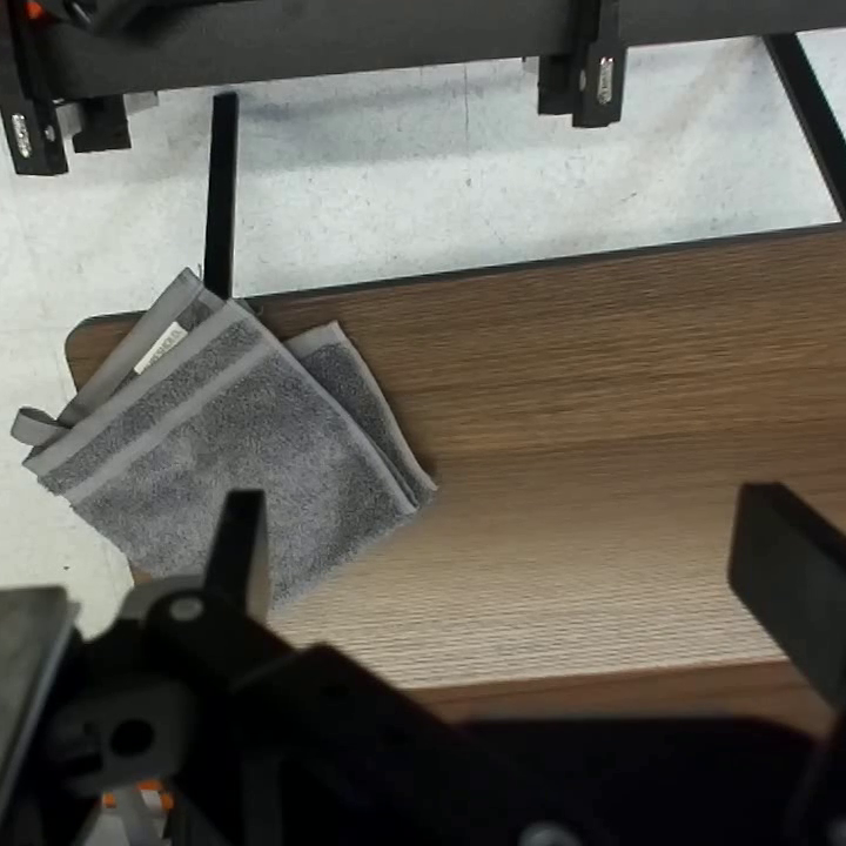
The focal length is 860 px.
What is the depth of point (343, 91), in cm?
107.1
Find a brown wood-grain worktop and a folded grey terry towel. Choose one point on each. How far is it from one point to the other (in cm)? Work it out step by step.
Brown wood-grain worktop: pixel (639, 435), depth ≈ 49.1 cm
Folded grey terry towel: pixel (247, 454), depth ≈ 48.7 cm
Gap in the image plane ≈ 22.3 cm
Depth gap = 49.1 − 48.7 = 0.4 cm
Total distance = √(gap in the image plane² + depth gap²) = √(22.3² + 0.4²) = 22.3 cm
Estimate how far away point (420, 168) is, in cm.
110.8
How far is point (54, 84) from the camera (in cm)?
43.4
